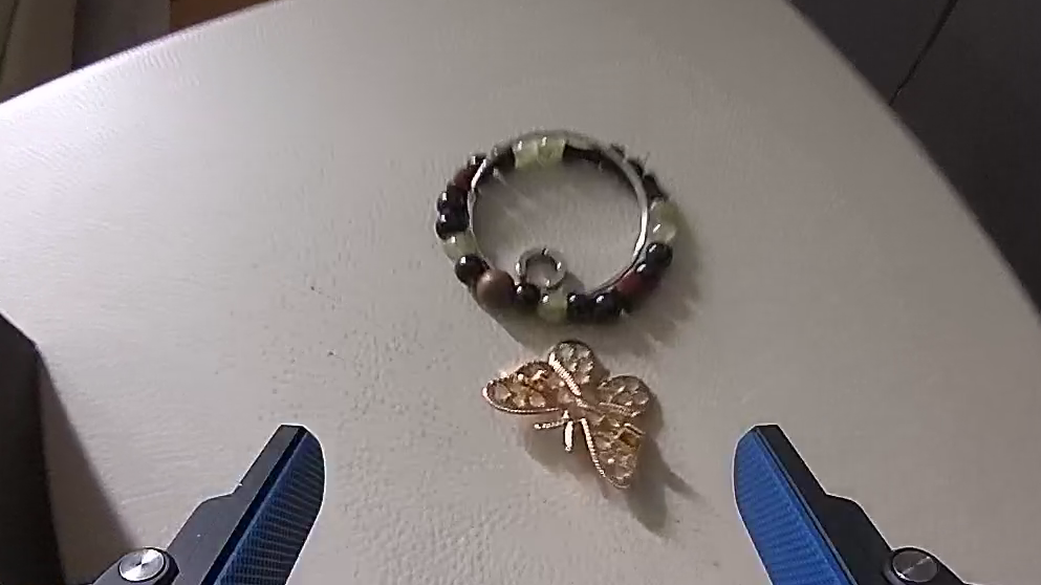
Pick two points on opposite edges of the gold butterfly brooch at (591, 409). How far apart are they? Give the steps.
Actual span ≈ 3.4 cm
Edge pixels: (522, 363), (641, 442)
Apparent span = sqrt((641 - 522)^2 + (442 - 363)^2) = 143 px
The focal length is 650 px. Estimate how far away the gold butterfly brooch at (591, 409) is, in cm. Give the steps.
Distance from the camera = focal length * actual span / apparent span = 650 * 3.4 / 143 = 15.5 cm
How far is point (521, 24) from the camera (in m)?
0.217
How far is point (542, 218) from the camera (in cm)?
17.7
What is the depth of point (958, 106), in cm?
47.1
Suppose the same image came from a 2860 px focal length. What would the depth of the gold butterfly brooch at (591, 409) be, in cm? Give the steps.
Distance from the camera = focal length * actual span / apparent span = 2860 * 3.4 / 143 = 68.0 cm
